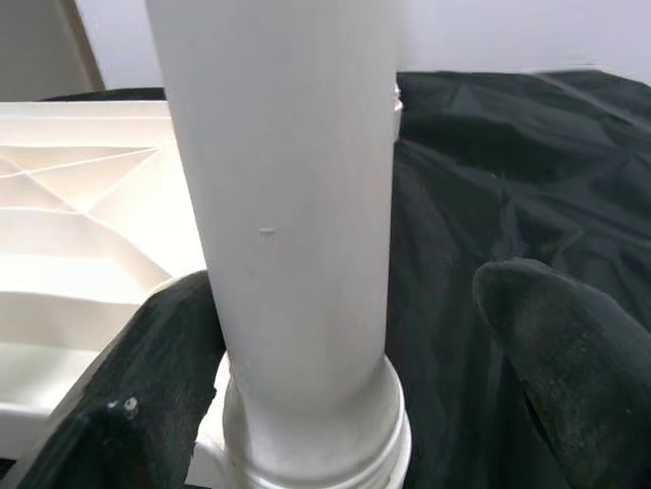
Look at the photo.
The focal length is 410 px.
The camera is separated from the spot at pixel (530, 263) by 8.8 centimeters.
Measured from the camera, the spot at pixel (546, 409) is 7.4 centimeters away.
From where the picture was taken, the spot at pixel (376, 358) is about 8.6 centimeters away.
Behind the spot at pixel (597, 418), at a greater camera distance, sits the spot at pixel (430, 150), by 29.3 centimeters.
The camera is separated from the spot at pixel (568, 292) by 7.4 centimeters.
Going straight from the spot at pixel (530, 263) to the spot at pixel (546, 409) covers 2.9 centimeters.
